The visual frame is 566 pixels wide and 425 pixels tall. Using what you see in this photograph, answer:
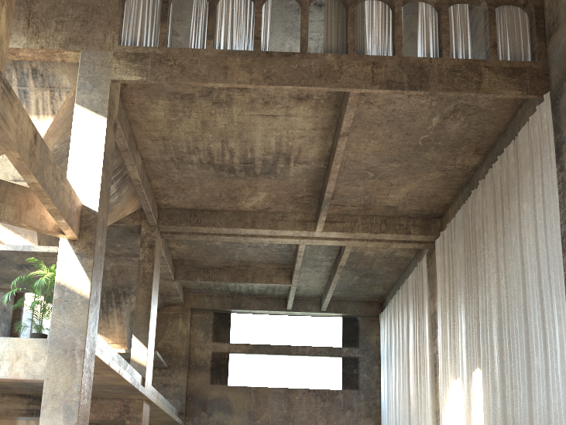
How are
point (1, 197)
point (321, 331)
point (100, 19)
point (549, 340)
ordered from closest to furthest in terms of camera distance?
point (1, 197), point (549, 340), point (100, 19), point (321, 331)

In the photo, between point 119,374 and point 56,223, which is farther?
point 119,374

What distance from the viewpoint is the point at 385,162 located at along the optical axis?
16799 millimetres

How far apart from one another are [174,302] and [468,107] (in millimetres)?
16307

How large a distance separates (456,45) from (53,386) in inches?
382

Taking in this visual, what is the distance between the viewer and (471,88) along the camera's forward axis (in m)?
13.0

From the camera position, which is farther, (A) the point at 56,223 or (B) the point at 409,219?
(B) the point at 409,219

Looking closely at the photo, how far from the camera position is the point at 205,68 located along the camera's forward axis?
509 inches

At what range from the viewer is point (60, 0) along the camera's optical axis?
1336 cm

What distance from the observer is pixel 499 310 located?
14.1 meters

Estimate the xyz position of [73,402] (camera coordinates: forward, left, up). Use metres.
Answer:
(10.52, 3.37, -3.03)

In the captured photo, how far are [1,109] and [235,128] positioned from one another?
25.2ft

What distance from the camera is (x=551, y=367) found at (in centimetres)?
1137

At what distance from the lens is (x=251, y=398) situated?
2694 centimetres

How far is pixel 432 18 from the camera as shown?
1394 cm

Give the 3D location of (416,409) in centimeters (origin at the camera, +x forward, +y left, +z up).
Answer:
(2027, -411, -597)

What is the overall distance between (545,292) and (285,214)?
919 cm

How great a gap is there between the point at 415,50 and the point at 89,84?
34.3 ft

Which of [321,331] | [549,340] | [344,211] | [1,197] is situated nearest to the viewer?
[1,197]

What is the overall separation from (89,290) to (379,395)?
1856cm

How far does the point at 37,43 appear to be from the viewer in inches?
511

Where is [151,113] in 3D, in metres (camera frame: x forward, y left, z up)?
(14.95, 2.82, 2.08)
